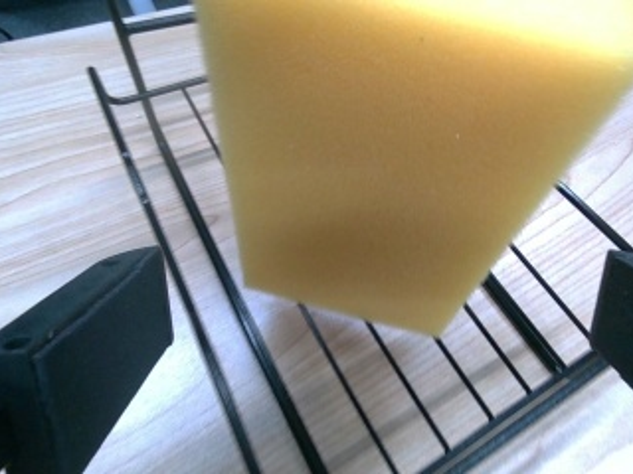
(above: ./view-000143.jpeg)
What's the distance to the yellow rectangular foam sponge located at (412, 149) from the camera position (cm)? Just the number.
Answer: 8.0
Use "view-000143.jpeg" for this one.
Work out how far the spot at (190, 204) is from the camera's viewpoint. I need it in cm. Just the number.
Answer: 20.7
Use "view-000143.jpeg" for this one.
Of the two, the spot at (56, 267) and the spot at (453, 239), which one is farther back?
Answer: spot at (56, 267)
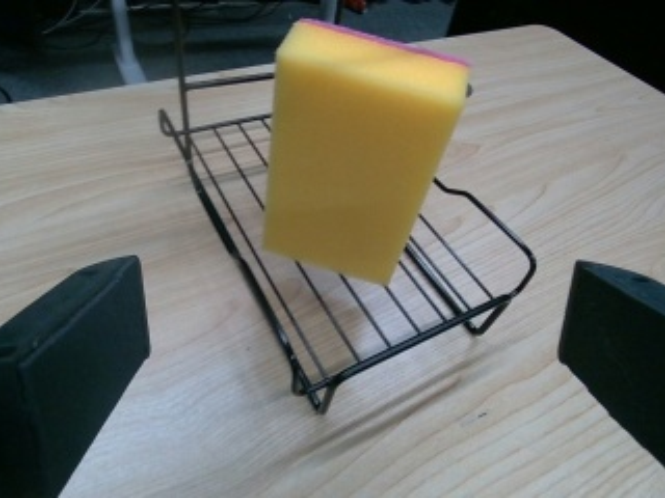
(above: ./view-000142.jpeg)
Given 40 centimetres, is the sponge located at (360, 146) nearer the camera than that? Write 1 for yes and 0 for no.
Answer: 1
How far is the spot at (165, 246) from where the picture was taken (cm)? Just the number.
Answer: 27.0
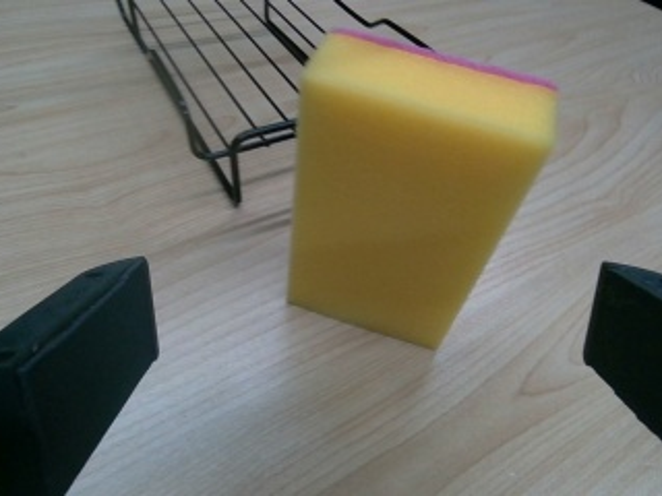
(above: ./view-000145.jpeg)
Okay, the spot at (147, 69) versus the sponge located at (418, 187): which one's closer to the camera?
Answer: sponge located at (418, 187)
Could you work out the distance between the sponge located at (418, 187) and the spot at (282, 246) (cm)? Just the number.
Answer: 10.2
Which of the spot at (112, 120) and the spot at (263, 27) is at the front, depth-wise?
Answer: spot at (112, 120)
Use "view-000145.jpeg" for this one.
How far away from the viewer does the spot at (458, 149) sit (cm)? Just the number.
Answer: 12.1
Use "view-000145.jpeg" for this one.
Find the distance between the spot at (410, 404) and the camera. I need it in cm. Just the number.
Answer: 17.7
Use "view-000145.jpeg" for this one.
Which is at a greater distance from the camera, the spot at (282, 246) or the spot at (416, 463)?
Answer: spot at (282, 246)
